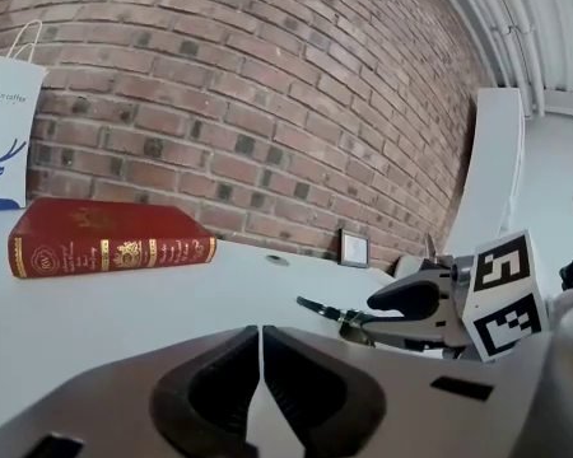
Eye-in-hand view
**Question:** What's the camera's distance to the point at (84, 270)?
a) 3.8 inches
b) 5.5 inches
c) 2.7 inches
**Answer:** b

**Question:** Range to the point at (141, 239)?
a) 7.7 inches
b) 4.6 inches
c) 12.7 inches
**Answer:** a

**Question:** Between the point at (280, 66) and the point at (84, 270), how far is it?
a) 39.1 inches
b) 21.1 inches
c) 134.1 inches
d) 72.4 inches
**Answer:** b

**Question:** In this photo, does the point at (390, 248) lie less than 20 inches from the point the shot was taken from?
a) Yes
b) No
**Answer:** b

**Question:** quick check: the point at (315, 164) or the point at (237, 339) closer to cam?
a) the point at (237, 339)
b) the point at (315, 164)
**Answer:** a

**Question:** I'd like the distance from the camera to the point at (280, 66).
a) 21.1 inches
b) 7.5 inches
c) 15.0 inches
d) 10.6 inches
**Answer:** c

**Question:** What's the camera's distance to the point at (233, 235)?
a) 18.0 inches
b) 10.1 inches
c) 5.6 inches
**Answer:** a

